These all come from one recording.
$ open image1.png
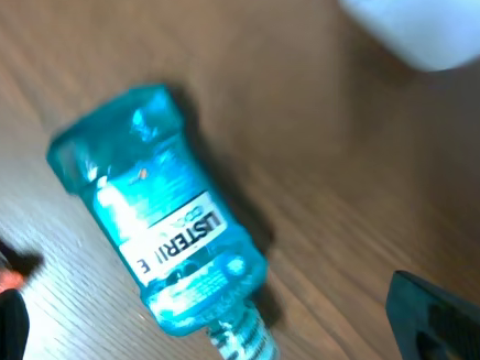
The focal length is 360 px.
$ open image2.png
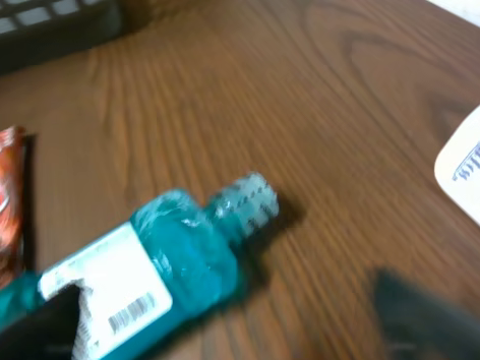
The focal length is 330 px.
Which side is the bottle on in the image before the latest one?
left
